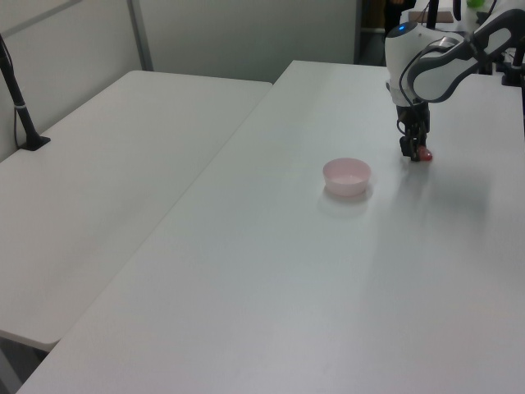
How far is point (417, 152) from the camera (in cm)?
127.5
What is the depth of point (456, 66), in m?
0.99
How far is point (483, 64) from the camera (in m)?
0.97
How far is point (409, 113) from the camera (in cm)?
120.4
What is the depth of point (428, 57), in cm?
103.3
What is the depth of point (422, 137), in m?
1.31
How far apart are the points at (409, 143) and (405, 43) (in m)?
0.25
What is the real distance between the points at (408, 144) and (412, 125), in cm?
4.8
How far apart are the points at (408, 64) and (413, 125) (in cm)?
17.3
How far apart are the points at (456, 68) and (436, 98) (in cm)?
7.6
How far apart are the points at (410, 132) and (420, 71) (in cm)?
23.3
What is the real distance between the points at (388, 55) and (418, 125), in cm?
21.7
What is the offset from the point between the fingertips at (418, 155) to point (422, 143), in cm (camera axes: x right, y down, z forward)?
1.0, -3.2, -0.3
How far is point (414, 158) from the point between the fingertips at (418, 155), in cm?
4.2
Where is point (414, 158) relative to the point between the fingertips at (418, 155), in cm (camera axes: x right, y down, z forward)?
-2.2, 0.9, -3.7
